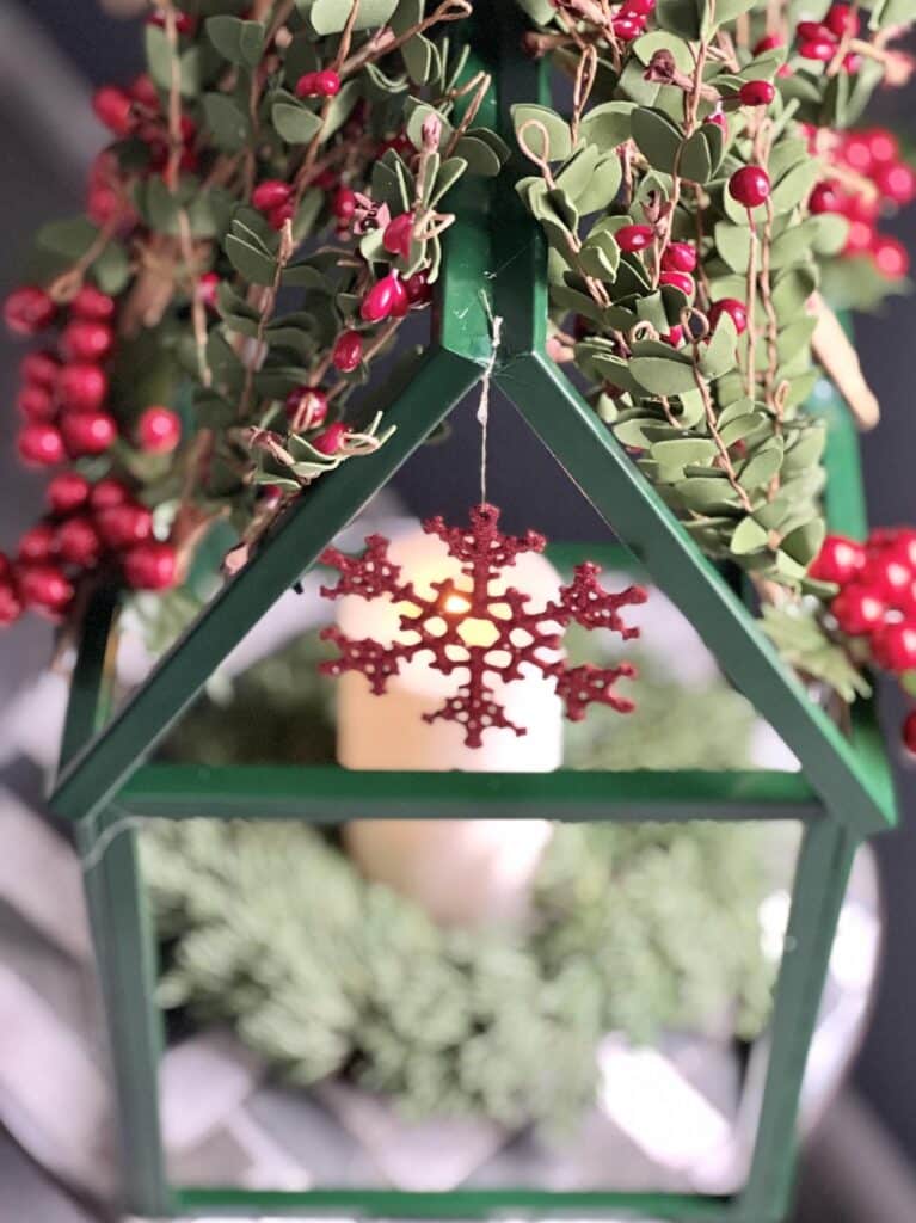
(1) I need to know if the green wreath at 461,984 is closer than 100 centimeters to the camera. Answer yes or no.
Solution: yes
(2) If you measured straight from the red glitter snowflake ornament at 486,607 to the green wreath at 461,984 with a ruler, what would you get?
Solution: 18.7 centimeters
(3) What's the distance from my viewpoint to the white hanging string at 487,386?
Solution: 54.5 centimeters
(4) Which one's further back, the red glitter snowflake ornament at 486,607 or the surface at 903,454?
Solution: the surface at 903,454
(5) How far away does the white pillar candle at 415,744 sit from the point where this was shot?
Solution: 72.0 centimeters
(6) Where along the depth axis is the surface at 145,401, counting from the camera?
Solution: 69.7 centimeters
